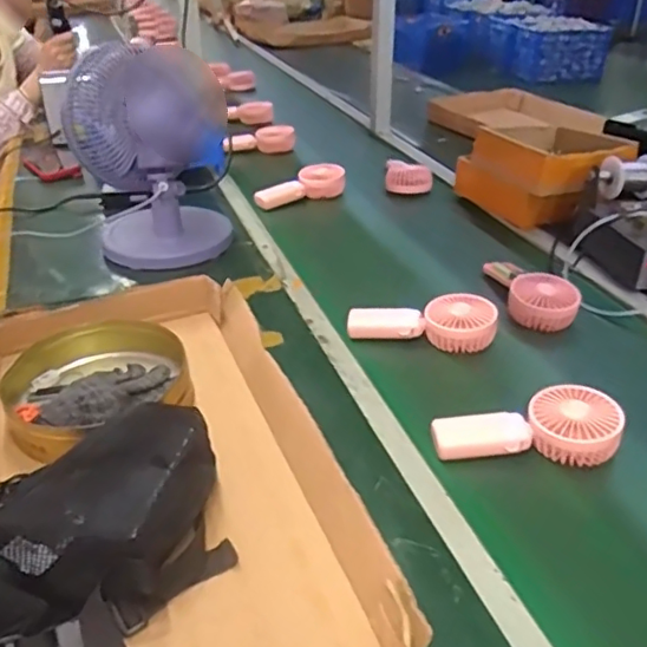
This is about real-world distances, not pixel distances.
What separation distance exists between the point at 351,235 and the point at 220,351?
1.755 feet

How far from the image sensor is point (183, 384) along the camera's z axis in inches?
26.95

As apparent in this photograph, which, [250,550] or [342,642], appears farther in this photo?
[250,550]

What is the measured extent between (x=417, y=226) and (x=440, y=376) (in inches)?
20.54

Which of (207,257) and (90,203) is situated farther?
(90,203)

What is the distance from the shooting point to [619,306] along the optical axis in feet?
2.857

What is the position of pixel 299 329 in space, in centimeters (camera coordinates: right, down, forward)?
(-3.1, 0.8, 84.1)

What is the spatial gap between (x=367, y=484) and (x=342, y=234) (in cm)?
70.8

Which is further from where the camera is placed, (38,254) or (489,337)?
(38,254)

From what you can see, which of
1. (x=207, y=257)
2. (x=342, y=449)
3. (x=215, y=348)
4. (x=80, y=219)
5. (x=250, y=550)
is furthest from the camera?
(x=80, y=219)

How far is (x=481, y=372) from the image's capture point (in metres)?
0.792

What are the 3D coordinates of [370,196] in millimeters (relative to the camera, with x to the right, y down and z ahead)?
(89, -243, 1262)

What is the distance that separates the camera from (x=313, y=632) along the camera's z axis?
1.614ft

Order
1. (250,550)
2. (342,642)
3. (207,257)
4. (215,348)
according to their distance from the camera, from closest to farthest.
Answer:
(342,642) < (250,550) < (215,348) < (207,257)

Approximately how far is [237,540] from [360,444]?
0.159 meters

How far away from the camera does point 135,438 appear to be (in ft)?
1.862

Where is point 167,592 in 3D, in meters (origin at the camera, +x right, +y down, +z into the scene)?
(-0.122, 0.210, 0.515)

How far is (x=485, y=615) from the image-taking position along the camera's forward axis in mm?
494

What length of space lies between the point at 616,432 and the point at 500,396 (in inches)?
6.29

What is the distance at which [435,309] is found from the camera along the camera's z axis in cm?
82.6

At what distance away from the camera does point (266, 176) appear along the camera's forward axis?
144.2 cm

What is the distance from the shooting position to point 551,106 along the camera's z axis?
169.2cm

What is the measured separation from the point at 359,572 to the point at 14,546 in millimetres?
266
